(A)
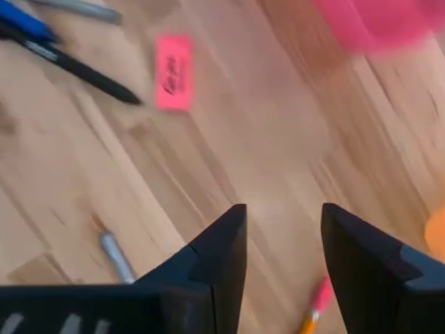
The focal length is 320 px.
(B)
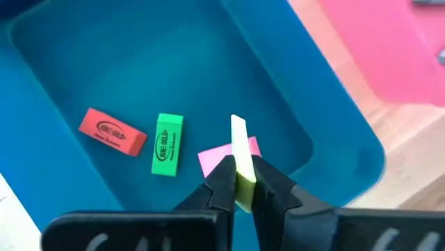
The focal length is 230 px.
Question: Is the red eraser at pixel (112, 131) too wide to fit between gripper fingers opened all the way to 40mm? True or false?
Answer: false

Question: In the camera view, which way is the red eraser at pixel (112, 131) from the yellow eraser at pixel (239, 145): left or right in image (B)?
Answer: left

